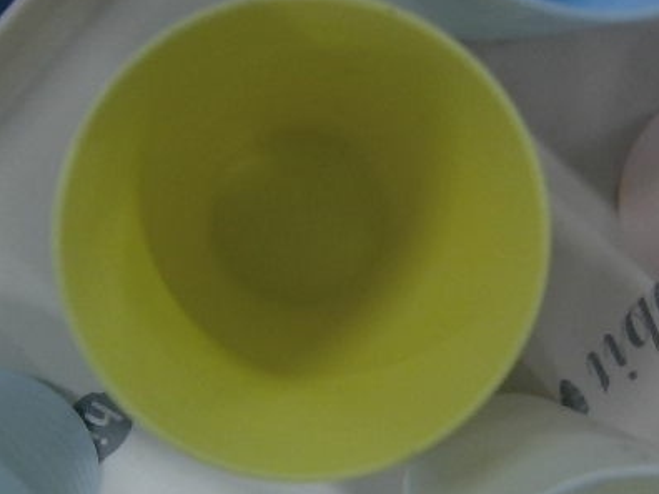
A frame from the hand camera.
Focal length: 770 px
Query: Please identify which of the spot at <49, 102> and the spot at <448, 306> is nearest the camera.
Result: the spot at <448, 306>
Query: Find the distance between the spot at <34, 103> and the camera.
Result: about 0.194 metres
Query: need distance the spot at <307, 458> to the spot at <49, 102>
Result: about 0.117 metres
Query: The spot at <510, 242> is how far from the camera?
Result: about 0.131 metres
